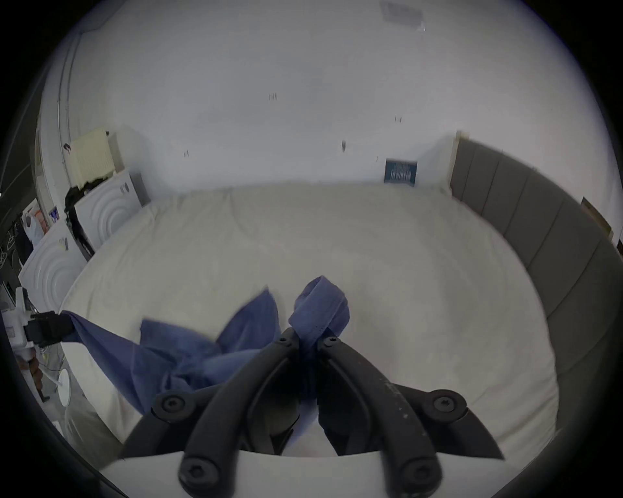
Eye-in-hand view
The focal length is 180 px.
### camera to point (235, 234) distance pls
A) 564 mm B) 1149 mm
A

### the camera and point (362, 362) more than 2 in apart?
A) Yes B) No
A

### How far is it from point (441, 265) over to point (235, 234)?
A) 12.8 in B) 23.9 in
B

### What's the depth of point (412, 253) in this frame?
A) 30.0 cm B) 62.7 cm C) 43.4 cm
C

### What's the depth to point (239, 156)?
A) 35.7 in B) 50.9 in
A

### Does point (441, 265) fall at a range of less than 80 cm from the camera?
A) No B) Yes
B

